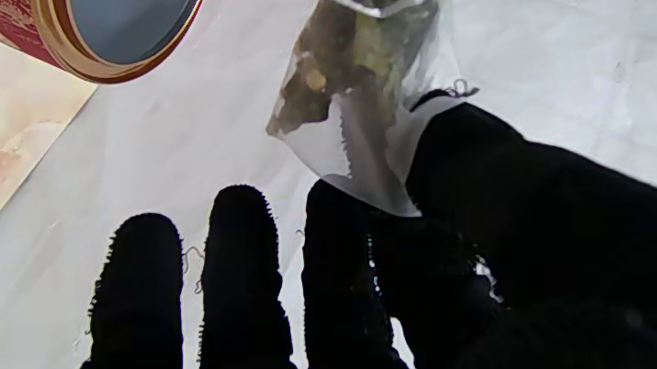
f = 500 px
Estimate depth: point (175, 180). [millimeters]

419 mm

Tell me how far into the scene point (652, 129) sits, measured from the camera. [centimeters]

43.8 cm

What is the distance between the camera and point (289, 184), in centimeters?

41.0 cm

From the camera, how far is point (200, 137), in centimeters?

44.0 cm

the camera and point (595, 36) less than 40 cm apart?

No

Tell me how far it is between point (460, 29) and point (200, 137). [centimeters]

27.3 cm

